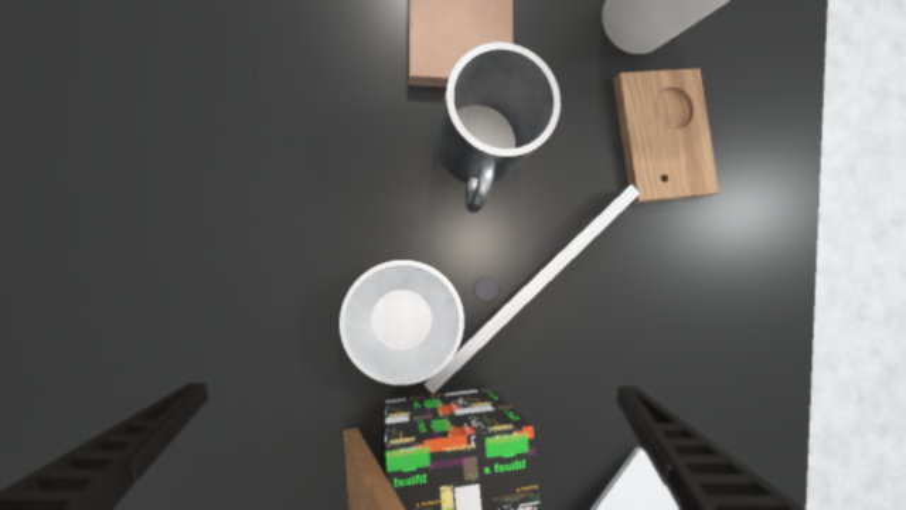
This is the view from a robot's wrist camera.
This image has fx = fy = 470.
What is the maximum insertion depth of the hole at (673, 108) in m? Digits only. 0.006
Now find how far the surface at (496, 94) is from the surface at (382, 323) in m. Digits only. 0.196
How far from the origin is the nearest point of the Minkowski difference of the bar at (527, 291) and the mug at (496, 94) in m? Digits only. 0.068
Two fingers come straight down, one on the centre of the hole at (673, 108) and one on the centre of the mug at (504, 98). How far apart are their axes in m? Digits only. 0.171
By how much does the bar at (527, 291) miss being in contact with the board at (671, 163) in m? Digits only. 0.005
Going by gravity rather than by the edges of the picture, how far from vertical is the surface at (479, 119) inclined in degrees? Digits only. 90
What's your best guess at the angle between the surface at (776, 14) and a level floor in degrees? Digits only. 0
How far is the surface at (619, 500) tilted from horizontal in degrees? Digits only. 9
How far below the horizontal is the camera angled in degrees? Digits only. 81
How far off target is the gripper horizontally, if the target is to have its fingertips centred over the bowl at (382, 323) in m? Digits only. 0.006
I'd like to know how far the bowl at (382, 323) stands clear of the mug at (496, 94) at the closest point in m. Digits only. 0.049
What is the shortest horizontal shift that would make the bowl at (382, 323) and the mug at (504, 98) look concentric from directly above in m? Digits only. 0.155
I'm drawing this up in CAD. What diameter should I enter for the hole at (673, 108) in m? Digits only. 0.037
